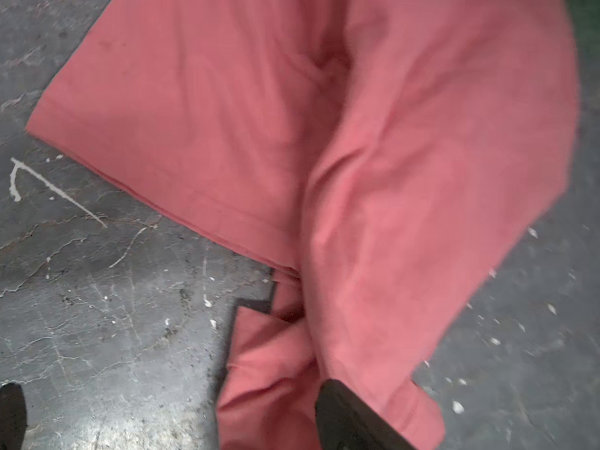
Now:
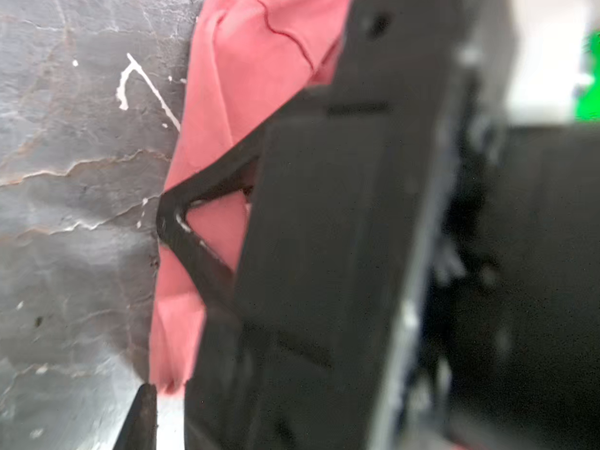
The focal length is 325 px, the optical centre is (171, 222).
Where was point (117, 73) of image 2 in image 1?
[7, 176]
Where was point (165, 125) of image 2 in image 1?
[52, 198]
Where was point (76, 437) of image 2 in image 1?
[35, 417]
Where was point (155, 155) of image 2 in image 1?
[49, 224]
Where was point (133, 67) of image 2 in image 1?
[18, 166]
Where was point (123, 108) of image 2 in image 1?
[17, 200]
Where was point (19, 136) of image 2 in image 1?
out of view
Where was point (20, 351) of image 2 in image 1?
out of view
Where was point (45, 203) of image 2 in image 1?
out of view
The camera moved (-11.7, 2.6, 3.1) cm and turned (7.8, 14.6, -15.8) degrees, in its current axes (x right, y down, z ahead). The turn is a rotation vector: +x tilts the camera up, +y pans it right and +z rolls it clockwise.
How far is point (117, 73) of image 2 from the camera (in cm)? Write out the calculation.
In image 1: (7, 176)
Lens distortion: small, but non-square pixels can throw off triangulation
Depth ~ 14.1 cm
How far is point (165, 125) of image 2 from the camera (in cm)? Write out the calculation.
In image 1: (52, 198)
Lens distortion: small, but non-square pixels can throw off triangulation
Depth ~ 14.8 cm
